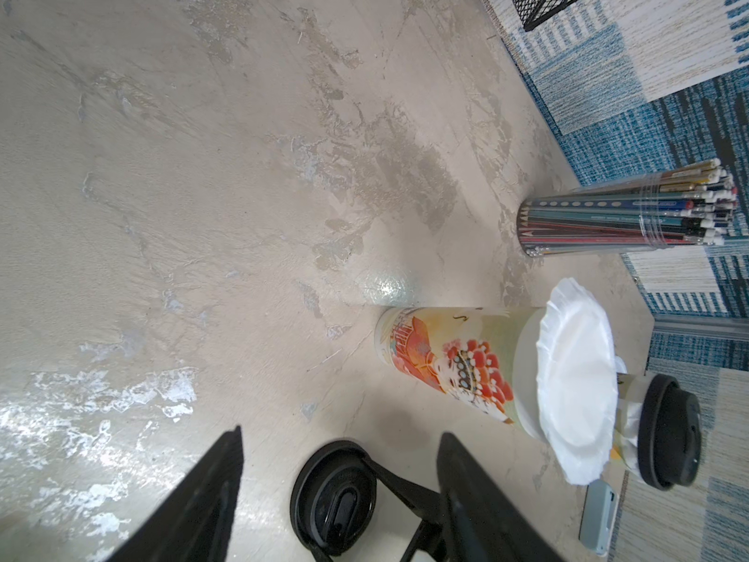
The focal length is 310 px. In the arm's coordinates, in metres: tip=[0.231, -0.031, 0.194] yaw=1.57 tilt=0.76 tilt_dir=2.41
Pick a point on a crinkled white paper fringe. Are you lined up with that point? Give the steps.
Crinkled white paper fringe: at (578, 384)
Going straight down, the gripper lands at: (219, 357)
Gap right in the picture ≈ 0.173 m
Gap up in the picture ≈ -0.007 m
Picture right, in the arm's axes = (cos(yaw), sin(yaw)) = (cos(1.57), sin(1.57)) = (0.001, 1.000)
Picture up, in the arm's axes = (-sin(yaw), cos(yaw)) = (-1.000, 0.001)
Move = gap right * picture right + gap up * picture up = 0.173 * (0.001, 1.000) + (-0.007) * (-1.000, 0.001) = (0.007, 0.173) m
Goal = tip + move = (0.231, -0.031) + (0.007, 0.173) = (0.238, 0.142) m
Length of the move = sqrt(0.007^2 + 0.173^2) = 0.173 m
Lined up (within 0.02 m)? 0.173 >= 0.02, so no
